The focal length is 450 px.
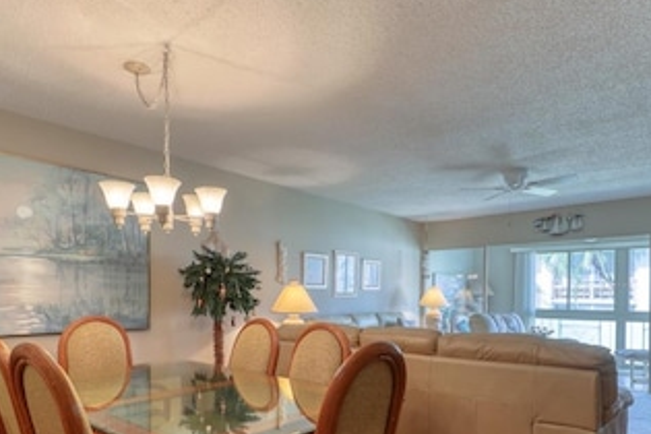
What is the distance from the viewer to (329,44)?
94.9 inches

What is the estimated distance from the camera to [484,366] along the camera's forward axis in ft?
8.03

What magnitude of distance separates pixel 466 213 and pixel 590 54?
4.63 meters

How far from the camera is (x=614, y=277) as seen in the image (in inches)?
241

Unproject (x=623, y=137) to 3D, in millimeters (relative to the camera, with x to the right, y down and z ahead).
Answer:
(2310, -561, 3617)

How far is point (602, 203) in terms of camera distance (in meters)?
5.93

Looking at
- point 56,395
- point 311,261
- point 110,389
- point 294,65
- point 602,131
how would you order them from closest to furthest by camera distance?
point 56,395 → point 110,389 → point 294,65 → point 602,131 → point 311,261

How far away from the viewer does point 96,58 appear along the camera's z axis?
2558 millimetres

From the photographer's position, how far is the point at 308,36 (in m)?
2.34

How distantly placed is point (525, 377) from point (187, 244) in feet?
10.0

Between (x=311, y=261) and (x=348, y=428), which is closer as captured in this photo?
(x=348, y=428)

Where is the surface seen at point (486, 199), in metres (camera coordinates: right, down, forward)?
(2.06, -0.15, 5.83)

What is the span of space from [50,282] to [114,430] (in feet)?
6.87

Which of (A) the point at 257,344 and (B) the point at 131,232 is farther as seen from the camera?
(B) the point at 131,232

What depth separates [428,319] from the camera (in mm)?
6085

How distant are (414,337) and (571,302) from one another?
16.0 ft

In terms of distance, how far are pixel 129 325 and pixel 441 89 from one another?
2.93m

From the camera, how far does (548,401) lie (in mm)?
2213

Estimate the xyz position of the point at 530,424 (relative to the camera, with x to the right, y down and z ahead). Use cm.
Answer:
(111, 113, 224)

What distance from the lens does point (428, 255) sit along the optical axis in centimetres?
763

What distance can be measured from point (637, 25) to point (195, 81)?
7.42 ft

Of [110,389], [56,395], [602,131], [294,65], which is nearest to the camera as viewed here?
[56,395]
